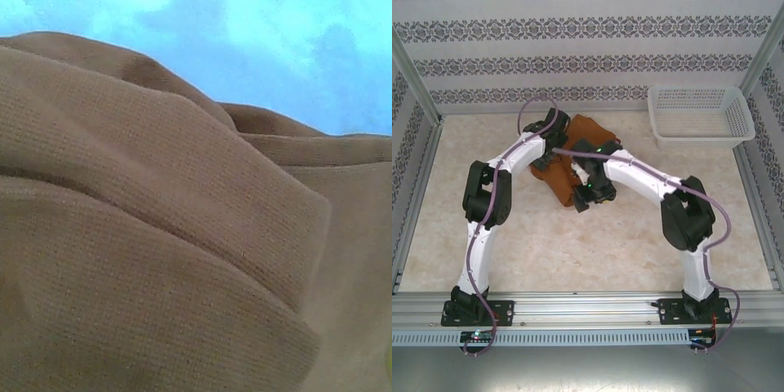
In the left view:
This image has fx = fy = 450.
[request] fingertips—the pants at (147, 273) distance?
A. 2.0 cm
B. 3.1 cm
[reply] A.
